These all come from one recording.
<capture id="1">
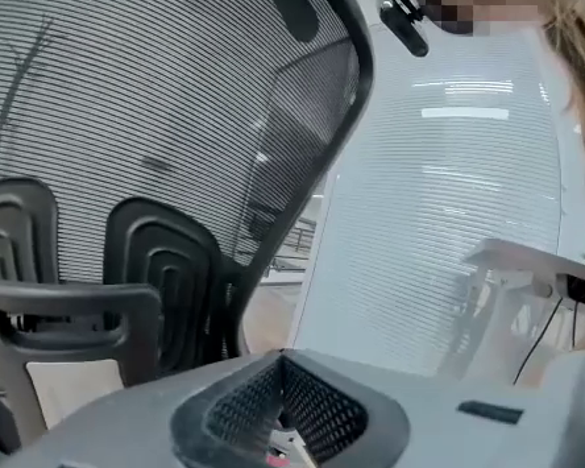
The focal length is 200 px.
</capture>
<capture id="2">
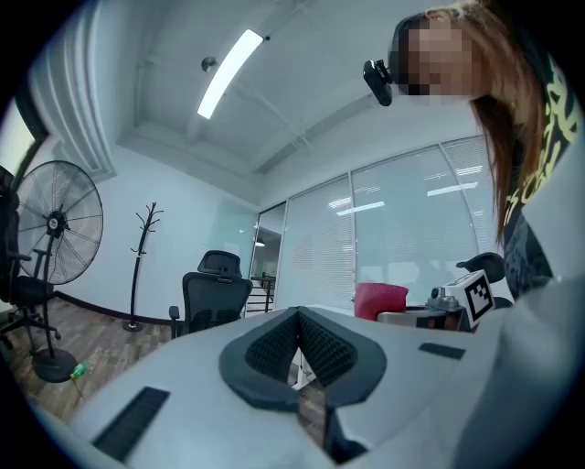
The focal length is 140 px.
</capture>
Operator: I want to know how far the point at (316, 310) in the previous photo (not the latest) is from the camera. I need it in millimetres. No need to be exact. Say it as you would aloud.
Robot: One thousand one hundred thirty-one millimetres
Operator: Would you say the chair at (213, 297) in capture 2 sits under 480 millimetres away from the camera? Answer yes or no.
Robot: No
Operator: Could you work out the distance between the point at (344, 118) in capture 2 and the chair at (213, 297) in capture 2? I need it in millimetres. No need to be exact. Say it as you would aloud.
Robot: Three thousand twenty-seven millimetres
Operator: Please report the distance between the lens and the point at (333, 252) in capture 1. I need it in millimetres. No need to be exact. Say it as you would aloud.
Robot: One thousand one hundred fourteen millimetres
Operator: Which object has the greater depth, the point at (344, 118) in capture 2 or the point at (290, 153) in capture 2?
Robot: The point at (290, 153) in capture 2
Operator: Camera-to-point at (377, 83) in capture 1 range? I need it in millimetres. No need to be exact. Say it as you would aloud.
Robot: One thousand twenty-four millimetres
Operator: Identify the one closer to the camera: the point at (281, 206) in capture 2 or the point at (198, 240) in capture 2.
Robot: The point at (198, 240) in capture 2
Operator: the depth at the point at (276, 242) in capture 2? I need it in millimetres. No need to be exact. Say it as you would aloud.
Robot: Two thousand four hundred ninety-six millimetres
